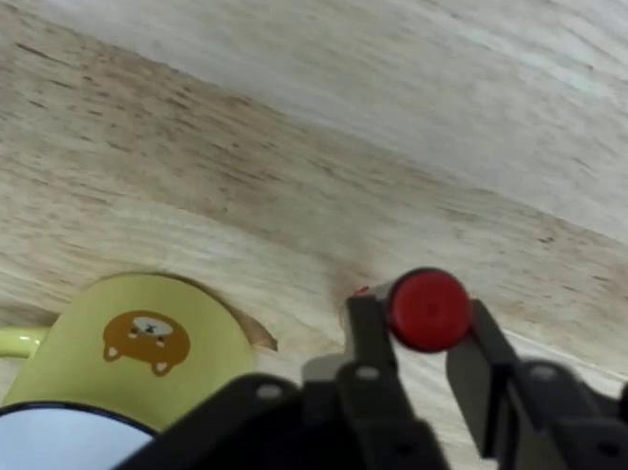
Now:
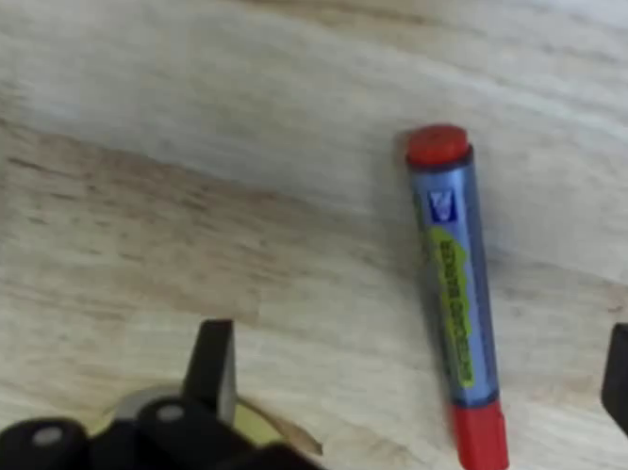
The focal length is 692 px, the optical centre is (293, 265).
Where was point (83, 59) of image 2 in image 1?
out of view
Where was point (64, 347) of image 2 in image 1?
[53, 225]
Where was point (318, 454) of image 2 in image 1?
[273, 349]
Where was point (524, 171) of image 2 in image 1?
[471, 102]
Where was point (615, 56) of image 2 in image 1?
[558, 1]
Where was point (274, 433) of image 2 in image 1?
[237, 327]
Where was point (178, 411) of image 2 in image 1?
on the gripper
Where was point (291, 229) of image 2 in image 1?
[262, 135]
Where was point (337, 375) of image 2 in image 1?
[293, 277]
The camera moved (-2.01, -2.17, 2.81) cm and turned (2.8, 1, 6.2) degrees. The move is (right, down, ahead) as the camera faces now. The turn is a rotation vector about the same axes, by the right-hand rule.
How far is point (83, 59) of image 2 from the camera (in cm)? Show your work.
Same point in image 1: out of view, so can't triangulate
Depth ≈ 20.2 cm
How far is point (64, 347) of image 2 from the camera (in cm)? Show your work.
Same point in image 1: (53, 225)
Lens distortion: small
Without the rotation = (53, 225) rotated by (-2.8, -1, -6.2) degrees = (38, 286)
Parallax in y = 286 − 347 = -61 px
Pixels from centre = 286 − 265 = 21 px
Depth = (focal length × move down − pixels from centre × move ahead) / parallax = (692 × (-2.17) − 21 × 2.81) / (-61) = (-1501.64 − 59.01) / (-61) = -1560.65 / (-61) = 25.6 cm
